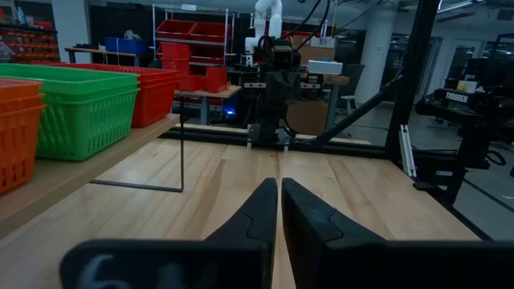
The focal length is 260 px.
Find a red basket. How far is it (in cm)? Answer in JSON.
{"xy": [173, 29], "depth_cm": 474.6}
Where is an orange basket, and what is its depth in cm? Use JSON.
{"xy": [20, 120], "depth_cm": 17.3}
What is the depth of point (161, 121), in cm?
40.5
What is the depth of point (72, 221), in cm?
39.4
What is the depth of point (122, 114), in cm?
28.7
